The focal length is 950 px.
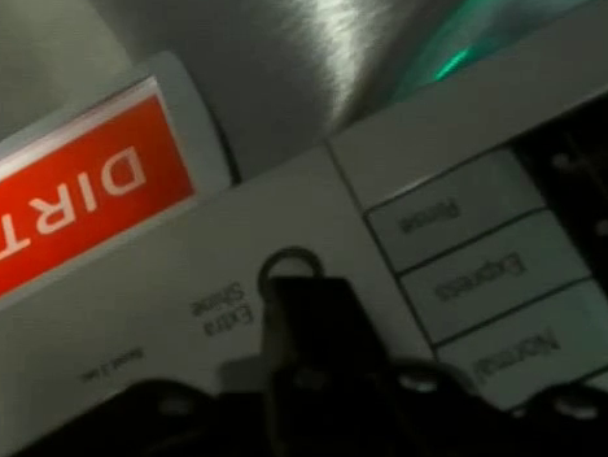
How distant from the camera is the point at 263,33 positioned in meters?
0.244

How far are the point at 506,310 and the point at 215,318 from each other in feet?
0.176

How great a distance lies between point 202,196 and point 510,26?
77 mm

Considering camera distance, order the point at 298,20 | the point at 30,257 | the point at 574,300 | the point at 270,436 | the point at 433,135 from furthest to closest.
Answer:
1. the point at 298,20
2. the point at 30,257
3. the point at 433,135
4. the point at 574,300
5. the point at 270,436

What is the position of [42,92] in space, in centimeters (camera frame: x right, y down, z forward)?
(-7.3, -3.8, 25.8)

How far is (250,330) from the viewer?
0.606ft

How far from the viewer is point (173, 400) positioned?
11.7 centimetres

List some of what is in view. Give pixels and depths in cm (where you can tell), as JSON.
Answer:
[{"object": "round ringed button", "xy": [291, 264]}, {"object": "red DIRTY sign", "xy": [62, 205], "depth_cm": 22.4}]

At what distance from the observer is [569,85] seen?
7.48 inches

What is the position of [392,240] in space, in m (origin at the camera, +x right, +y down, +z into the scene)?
(0.016, 0.002, 0.185)

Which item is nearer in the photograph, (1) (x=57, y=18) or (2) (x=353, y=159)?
(2) (x=353, y=159)

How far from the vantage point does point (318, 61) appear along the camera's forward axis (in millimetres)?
234

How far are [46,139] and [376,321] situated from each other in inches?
4.18

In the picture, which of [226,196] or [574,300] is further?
[226,196]

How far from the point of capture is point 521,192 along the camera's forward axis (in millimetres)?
183

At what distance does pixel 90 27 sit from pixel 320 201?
11.0 cm

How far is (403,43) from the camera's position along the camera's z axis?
0.229m

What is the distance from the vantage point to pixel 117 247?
0.669 feet
